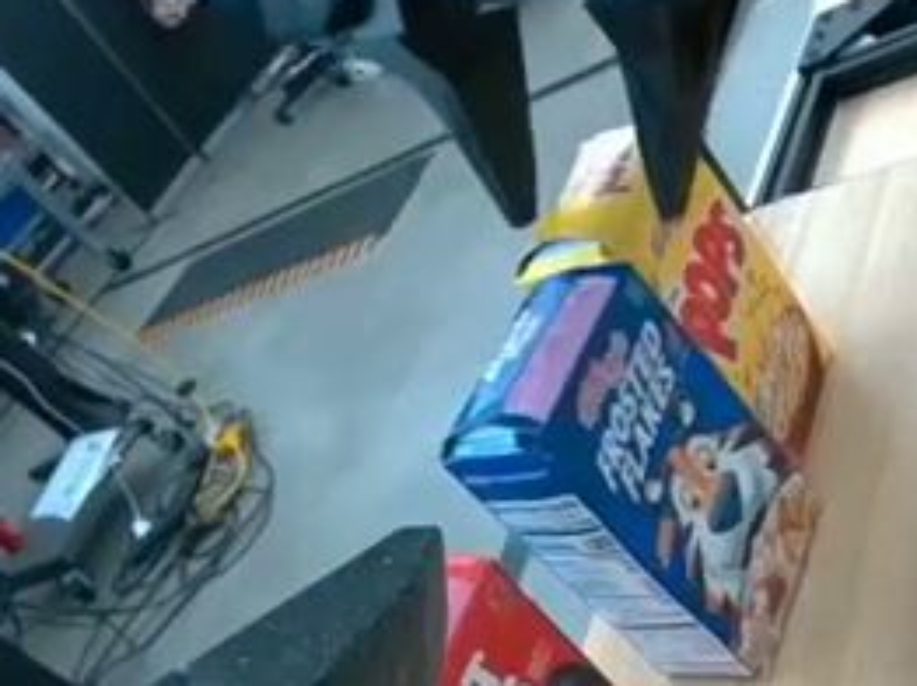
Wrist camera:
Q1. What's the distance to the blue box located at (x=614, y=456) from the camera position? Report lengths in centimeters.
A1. 31.9 cm from the camera.

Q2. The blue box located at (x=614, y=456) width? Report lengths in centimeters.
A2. It measures about 8.0 cm.

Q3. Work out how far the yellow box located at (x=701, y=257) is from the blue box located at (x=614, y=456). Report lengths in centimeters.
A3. 9.7 cm

